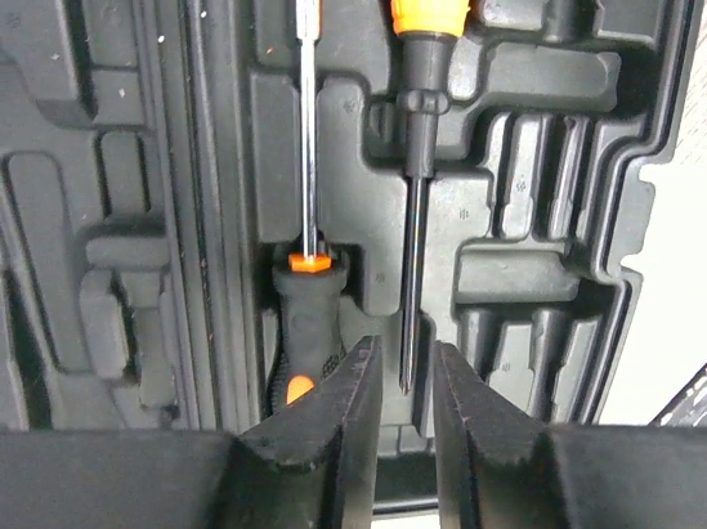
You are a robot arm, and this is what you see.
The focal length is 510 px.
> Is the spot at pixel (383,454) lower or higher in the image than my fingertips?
Lower
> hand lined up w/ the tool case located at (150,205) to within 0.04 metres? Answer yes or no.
No
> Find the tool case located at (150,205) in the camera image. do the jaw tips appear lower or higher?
Lower
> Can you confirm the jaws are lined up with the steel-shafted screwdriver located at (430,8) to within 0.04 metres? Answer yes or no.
No
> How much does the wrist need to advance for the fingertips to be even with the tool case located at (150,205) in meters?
Roughly 0.050 metres
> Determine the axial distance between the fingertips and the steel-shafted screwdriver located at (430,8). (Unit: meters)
Roughly 0.071 metres
